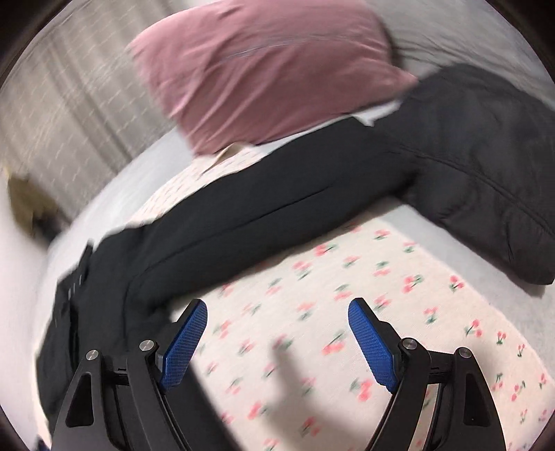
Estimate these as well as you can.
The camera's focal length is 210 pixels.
<question>The spot at pixel column 379, row 163 and the spot at pixel column 211, row 148: which one is nearer to the camera? Tell me briefly.</question>
<answer>It looks like the spot at pixel column 379, row 163 is nearer.</answer>
<question>Find the real distance, not the image one, between the spot at pixel column 110, row 147 and the spot at pixel column 178, row 77. Tell me briefly.</question>
<answer>Around 83 in, point to point.</answer>
<question>depth from camera for the spot at pixel column 110, row 147
Tell me briefly.</question>
<answer>About 61 in.</answer>
<question>depth of the spot at pixel column 253, row 319
Tell me briefly.</question>
<answer>7 in.</answer>
<question>Given 7 in, is the spot at pixel column 163, row 83 nearer the camera than that? Answer yes or no.</question>
<answer>No</answer>
